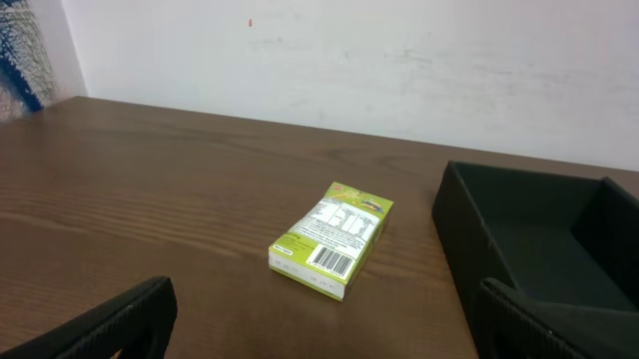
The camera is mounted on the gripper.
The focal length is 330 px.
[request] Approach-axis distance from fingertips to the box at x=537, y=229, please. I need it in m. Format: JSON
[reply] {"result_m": 0.266}
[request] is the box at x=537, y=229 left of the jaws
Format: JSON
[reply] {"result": false}
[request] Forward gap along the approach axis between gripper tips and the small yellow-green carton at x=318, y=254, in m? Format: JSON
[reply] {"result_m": 0.161}
